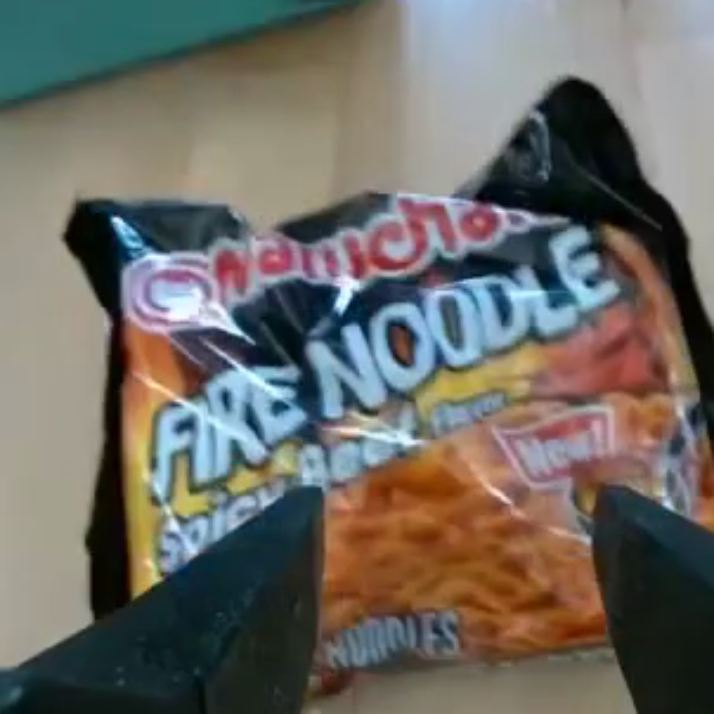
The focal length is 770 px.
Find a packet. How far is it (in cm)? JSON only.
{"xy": [429, 353], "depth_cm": 14.8}
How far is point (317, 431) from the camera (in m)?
0.147
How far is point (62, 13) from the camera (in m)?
0.235
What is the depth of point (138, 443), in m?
0.152
